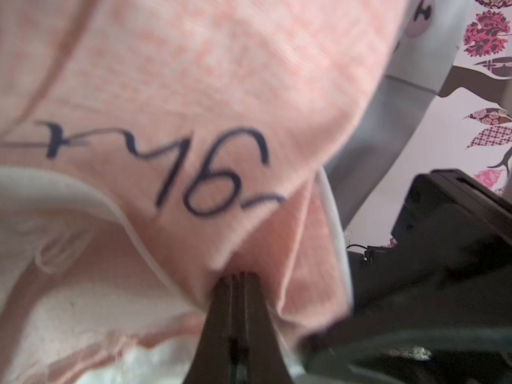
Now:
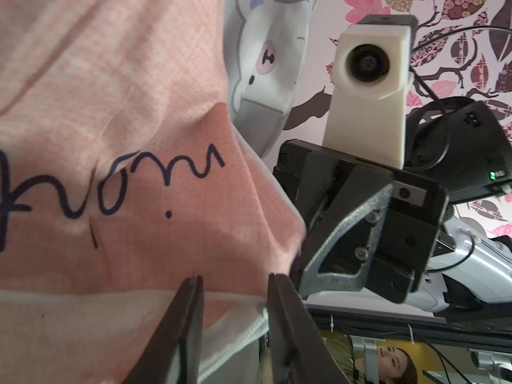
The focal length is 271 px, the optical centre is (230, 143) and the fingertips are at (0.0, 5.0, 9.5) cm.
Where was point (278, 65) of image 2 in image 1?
[435, 22]
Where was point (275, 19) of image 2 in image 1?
out of view
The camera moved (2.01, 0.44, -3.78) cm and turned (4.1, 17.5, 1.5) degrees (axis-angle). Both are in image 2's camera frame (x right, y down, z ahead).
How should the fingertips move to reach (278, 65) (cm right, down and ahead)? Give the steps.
Match in image 1: (435, 22)
Lens distortion: small
Without the rotation = (435, 22) rotated by (-4.1, -17.5, -1.5) degrees = (321, 57)
Shift in x = 321 − 278 = 43 px
Pixels from centre = 321 − 230 = 91 px
Depth = (focal length × move right − pixels from centre × move ahead) / shift = (271 × 2.01 − 91 × (-3.78)) / 43 = (544.71 − (-343.98)) / 43 = 888.69 / 43 = 20.7 cm
Right of the camera ≈ 3.6 cm
Down from the camera ≈ -5.6 cm
From the fingertips = (right, down, depth) − fingertips = (3.6, -5.6, 20.7) − (0.0, 5.0, 9.5) = (3.6, -10.6, 11.2) cm
Between the fingers? no
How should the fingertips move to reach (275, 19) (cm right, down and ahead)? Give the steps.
Match in image 1: out of view, so can't triangulate
Estimated depth ≈ 18.1 cm
Right of the camera ≈ 3.0 cm
Down from the camera ≈ -7.8 cm
From the fingertips = (right, down, depth) − fingertips = (3.0, -7.8, 18.1) − (0.0, 5.0, 9.5) = (3.0, -12.8, 8.6) cm
Between the fingers? no
